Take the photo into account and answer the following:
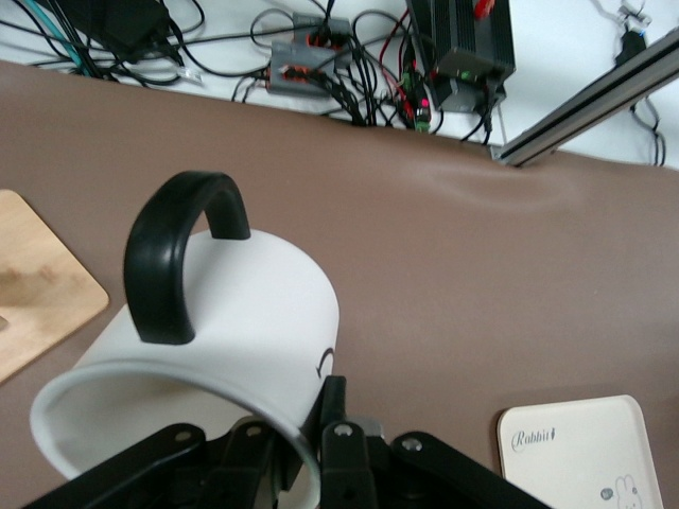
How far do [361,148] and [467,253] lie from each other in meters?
0.23

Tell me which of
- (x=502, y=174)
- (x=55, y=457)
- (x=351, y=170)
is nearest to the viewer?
(x=55, y=457)

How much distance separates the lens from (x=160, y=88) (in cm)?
53.7

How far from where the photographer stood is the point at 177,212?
0.384 ft

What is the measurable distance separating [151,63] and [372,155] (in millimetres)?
325

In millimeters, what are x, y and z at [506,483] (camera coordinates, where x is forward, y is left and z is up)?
(96, -38, -53)

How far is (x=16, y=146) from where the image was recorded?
1.464ft

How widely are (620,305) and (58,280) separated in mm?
868

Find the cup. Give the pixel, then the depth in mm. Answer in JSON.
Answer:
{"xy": [233, 317], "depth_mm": 137}

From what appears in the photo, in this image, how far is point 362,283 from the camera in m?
0.56

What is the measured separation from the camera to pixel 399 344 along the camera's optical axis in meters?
0.56

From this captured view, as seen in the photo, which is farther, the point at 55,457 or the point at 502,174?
the point at 502,174

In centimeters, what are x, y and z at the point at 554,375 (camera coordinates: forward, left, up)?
(64.9, -33.6, -18.6)

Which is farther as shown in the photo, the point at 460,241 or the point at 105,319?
the point at 460,241

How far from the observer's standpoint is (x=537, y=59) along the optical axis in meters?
0.86

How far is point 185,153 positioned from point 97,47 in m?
0.16

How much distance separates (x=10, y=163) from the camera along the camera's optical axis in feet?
1.44

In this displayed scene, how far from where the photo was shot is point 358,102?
61.4 centimetres
